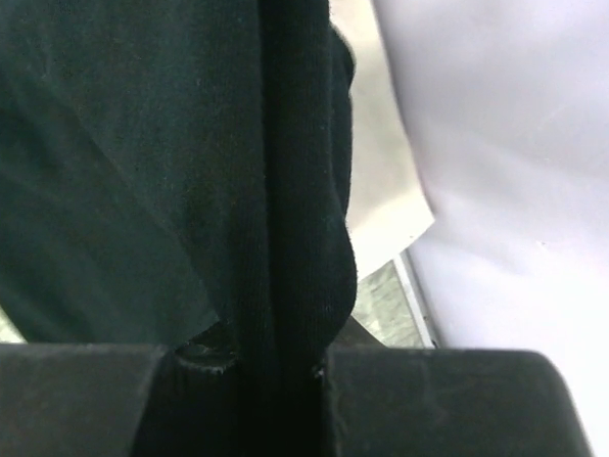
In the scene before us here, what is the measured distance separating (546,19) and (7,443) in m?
0.208

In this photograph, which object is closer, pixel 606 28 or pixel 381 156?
pixel 606 28

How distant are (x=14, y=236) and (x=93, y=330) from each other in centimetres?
7.3

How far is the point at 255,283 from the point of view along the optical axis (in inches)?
3.13

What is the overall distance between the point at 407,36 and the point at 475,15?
0.198 ft

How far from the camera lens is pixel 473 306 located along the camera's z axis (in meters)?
0.336

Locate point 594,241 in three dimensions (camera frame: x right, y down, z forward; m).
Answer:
(0.143, 0.007, 0.194)

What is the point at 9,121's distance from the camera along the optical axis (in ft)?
0.726

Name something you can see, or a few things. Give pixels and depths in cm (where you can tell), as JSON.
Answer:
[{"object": "black t-shirt", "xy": [129, 187]}, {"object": "cream-white t-shirt", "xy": [385, 196], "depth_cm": 28.8}, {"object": "metal rail", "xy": [418, 305], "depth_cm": 38.2}]

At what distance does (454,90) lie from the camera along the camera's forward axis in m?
0.234

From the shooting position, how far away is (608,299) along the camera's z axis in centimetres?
20.3

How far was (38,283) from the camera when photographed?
0.815 ft

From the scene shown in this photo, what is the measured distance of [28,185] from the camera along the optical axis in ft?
0.761

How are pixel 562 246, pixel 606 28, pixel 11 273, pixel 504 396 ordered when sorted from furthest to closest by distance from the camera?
pixel 11 273 > pixel 562 246 > pixel 606 28 > pixel 504 396

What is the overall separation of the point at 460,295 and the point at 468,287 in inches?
0.91

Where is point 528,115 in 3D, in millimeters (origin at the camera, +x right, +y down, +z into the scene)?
(110, -56, 193)

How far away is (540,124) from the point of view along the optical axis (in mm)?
190

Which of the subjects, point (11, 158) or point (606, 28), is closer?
point (606, 28)
